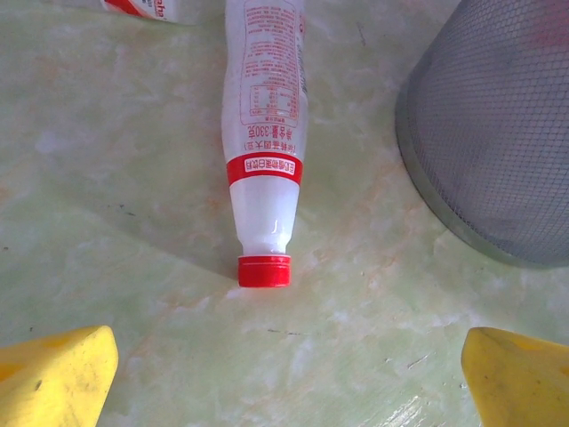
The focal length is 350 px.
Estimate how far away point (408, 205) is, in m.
0.263
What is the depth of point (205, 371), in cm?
19.4
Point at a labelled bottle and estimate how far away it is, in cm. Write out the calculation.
Pixel: (265, 101)
Endpoints: (223, 143), (305, 143)
Apparent size = 305 − 223 = 82 px
Actual size ≈ 4.9 cm
Distance from the camera = focal length × actual size / apparent size = 350 × 4.9 / 82 = 20.9 cm
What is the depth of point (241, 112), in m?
0.204
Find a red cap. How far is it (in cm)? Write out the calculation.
Pixel: (268, 270)
Endpoints: (238, 271), (290, 271)
Apparent size = 290 − 238 = 52 px
Actual size ≈ 3.0 cm
Distance from the camera = focal length × actual size / apparent size = 350 × 3.0 / 52 = 20.2 cm
